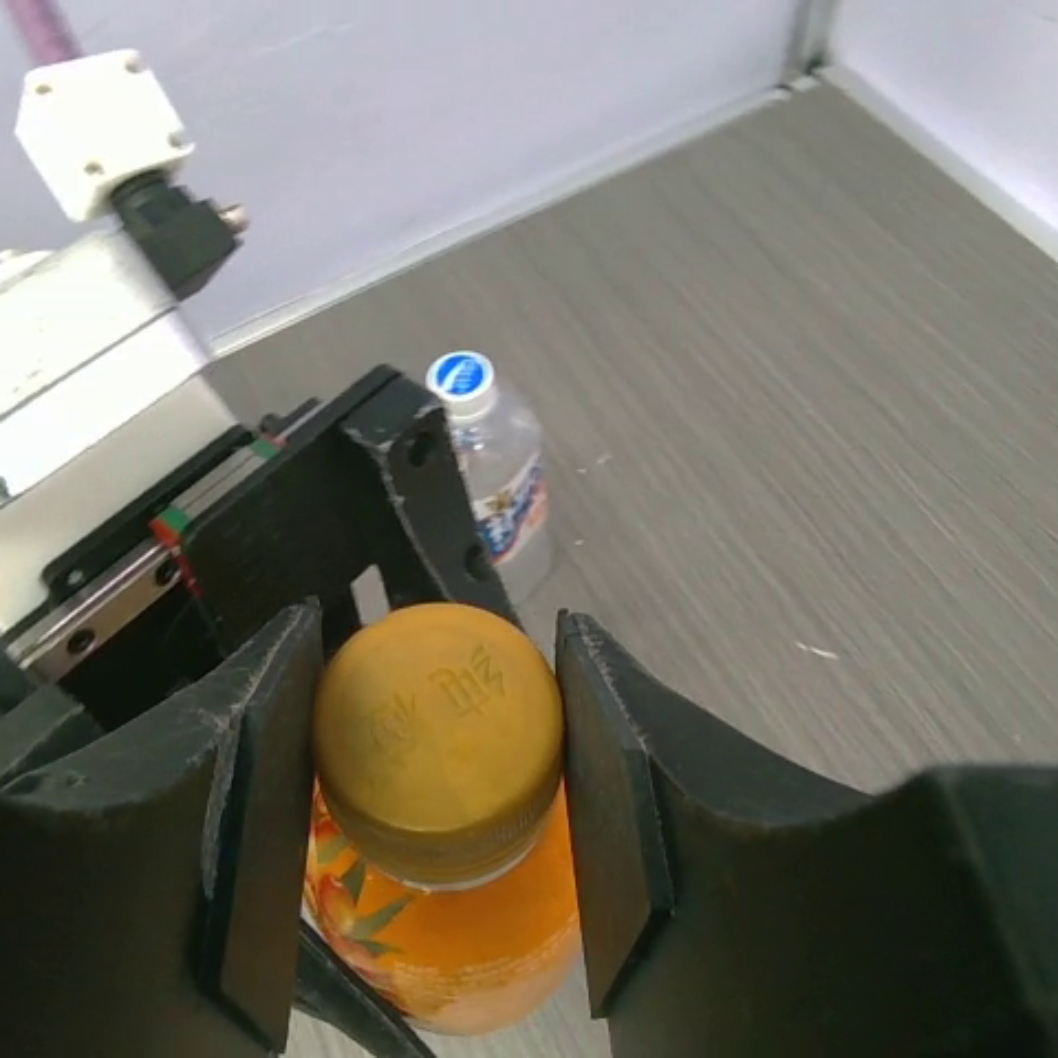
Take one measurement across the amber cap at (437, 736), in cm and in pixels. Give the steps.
True span ≈ 4.3 cm
Opposite edges: (437, 605), (437, 884)
Apparent span = 884 − 605 = 279 px
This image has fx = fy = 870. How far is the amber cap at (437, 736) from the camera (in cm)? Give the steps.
Depth = focal length × true span / apparent span = 870 × 4.3 / 279 = 13.4 cm
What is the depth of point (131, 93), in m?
0.129
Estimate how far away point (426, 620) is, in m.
0.140
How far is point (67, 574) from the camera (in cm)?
15.4
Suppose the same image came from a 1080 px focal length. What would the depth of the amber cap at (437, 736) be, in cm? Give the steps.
Depth = focal length × true span / apparent span = 1080 × 4.3 / 279 = 16.6 cm
